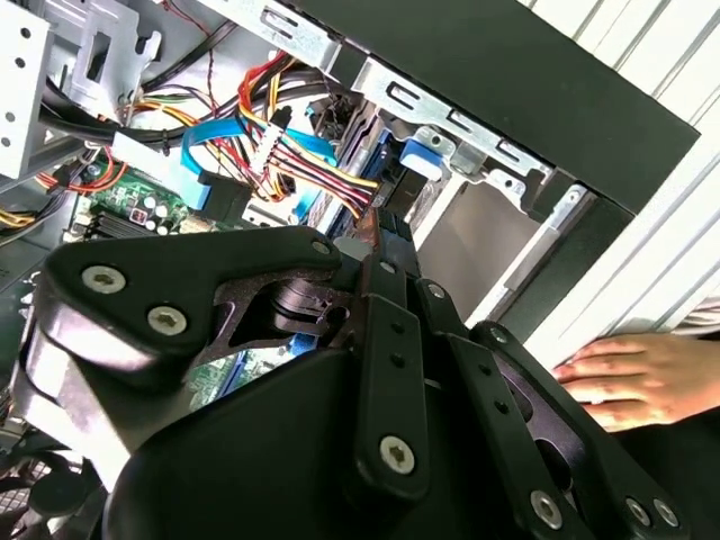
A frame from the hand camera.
distance from camera to the surface at 542,105 - 0.154 m
camera depth of the surface at 684,257 - 0.386 m
sensor-to-surface at 326,144 distance - 0.228 m
the surface at 610,369 camera range - 0.398 m
measured depth of the surface at 356,107 - 0.280 m
further back: the surface at 300,21 or the surface at 241,38 - The surface at 241,38
